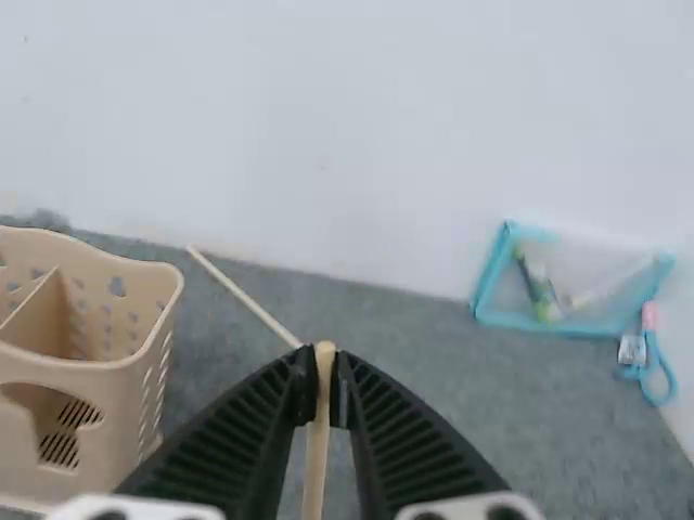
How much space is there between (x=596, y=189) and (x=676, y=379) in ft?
0.804

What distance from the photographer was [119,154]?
0.507 metres

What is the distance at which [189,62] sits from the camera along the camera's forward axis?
455 mm

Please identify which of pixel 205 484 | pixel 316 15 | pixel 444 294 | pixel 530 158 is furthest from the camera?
pixel 444 294

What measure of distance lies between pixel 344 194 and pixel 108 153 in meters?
0.248

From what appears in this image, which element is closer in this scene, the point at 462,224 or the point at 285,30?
the point at 285,30

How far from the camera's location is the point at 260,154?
20.23 inches

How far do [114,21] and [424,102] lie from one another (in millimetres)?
292

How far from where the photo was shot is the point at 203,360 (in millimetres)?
450

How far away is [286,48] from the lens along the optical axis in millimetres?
452

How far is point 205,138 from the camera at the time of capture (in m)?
0.500

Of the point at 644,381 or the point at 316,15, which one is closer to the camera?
the point at 316,15

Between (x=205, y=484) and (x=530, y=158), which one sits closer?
(x=205, y=484)

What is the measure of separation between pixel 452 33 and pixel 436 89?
5.2cm

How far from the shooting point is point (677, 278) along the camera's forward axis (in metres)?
0.605

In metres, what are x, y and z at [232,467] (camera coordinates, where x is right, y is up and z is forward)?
(-0.022, -0.036, 0.086)

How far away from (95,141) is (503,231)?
1.507 feet

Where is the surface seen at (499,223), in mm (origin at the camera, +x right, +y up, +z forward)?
(170, 44, 588)

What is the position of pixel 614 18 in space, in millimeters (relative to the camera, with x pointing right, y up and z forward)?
(236, 222, 450)

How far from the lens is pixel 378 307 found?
22.35 inches

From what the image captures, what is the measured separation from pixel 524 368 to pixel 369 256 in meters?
0.222

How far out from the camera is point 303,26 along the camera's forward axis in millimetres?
441

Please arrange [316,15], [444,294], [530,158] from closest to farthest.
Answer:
[316,15] < [530,158] < [444,294]
